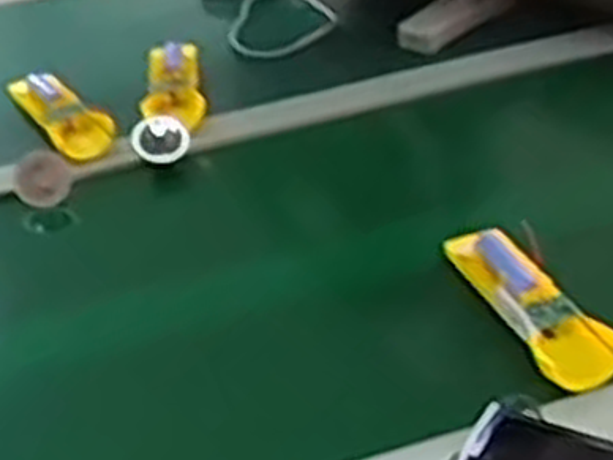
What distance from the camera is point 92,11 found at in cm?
125.9

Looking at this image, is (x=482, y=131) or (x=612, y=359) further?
(x=482, y=131)

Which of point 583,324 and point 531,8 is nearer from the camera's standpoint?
point 583,324

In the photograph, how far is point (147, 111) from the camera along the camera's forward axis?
3.354ft

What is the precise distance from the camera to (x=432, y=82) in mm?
1076

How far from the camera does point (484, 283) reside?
0.805 meters

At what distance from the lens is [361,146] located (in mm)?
1149

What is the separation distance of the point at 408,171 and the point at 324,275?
165 millimetres

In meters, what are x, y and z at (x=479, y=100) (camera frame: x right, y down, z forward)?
(0.155, -0.116, 1.086)

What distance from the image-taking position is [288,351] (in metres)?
1.065

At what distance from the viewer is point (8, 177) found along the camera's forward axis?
94.7 centimetres

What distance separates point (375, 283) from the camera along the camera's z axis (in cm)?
105.8

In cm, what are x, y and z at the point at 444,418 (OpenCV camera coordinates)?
(12.3, 16.8, 107.3)

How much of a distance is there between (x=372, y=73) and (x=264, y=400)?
1.073 ft

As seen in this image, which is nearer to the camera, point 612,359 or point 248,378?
point 612,359

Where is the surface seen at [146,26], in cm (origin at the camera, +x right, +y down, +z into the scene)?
(-16.8, -21.3, 124.7)

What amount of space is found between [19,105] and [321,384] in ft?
1.220

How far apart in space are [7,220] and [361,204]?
1.278ft

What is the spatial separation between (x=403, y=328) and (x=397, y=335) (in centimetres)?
1.2

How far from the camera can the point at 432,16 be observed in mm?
1105

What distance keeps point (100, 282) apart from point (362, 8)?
1.234ft
